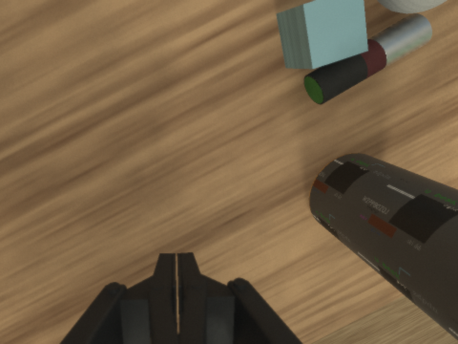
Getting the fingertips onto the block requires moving 6.8 cm right, 10.2 cm up and 3.7 cm forward.
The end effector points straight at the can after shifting 9.6 cm right and 2.0 cm up.
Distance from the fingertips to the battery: 14.5 cm.
